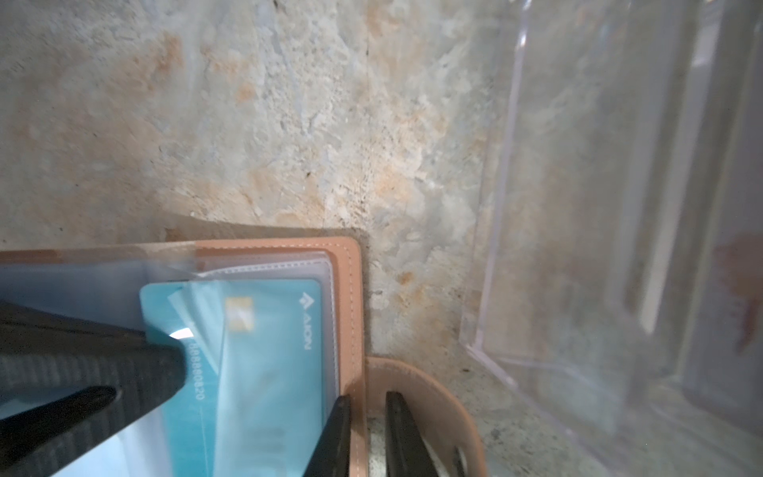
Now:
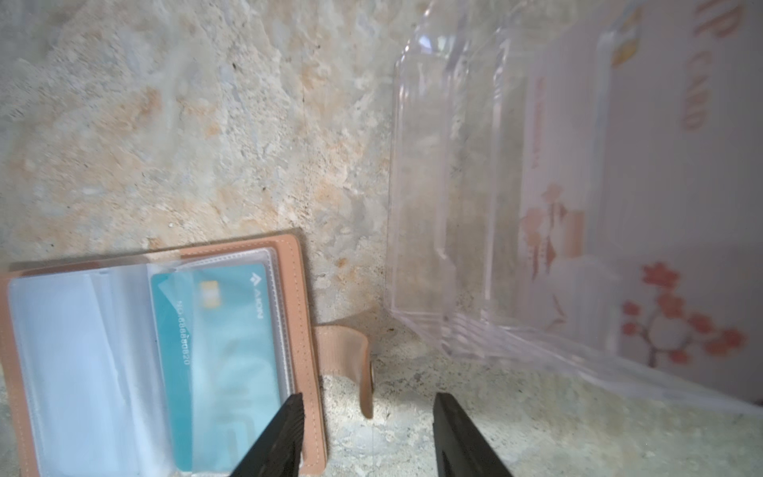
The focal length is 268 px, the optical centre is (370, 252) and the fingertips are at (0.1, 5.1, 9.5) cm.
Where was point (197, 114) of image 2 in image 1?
[226, 71]
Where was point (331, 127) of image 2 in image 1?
[403, 91]
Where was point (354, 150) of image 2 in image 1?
[434, 126]
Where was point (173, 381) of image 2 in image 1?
[181, 415]
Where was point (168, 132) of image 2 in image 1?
[190, 95]
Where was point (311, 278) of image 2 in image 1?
[366, 295]
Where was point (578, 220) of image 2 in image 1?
out of view
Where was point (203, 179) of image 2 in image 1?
[232, 158]
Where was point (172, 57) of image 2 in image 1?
out of view
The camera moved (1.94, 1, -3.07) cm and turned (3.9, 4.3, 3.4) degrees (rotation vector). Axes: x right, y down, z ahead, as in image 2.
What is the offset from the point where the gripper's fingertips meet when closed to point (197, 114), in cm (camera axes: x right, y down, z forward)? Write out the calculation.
Match in image 1: (226, 71)
Lens distortion: small
Without the rotation = (226, 71) rotated by (-3.9, -4.3, -3.4) degrees = (196, 98)
Shift in y = 98 - 114 = -16 px
Pixels from centre = 98 - 252 = -154 px
Depth = (focal length * move down - pixels from centre * move ahead) / shift = (268 * 1 - (-154) * (-3.07)) / (-16) = (268 - 472.78) / (-16) = -204.78 / (-16) = 12.8 cm
Right of the camera ≈ -8.3 cm
Down from the camera ≈ -6.2 cm
Offset = (right, down, depth) - fingertips = (-8.3, -6.2, 12.8) - (0.1, 5.1, 9.5) = (-8.4, -11.3, 3.3) cm
If I closed now, would that point be between the fingertips? no
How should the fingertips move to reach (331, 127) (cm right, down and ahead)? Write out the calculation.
Match in image 1: (403, 91)
Lens distortion: small
Without the rotation = (403, 91) rotated by (-3.9, -4.3, -3.4) degrees = (373, 115)
Shift in x = 373 - 331 = 42 px
Pixels from centre = 373 - 370 = 3 px
Depth = (focal length * move right - pixels from centre * move ahead) / shift = (268 * 1.94 - 3 * (-3.07)) / 42 = (519.92 - (-9.21)) / 42 = 529.13 / 42 = 12.6 cm
Right of the camera ≈ -1.8 cm
Down from the camera ≈ -5.5 cm
Offset = (right, down, depth) - fingertips = (-1.8, -5.5, 12.6) - (0.1, 5.1, 9.5) = (-1.9, -10.6, 3.1) cm
If I closed now, would that point be between the fingertips? no
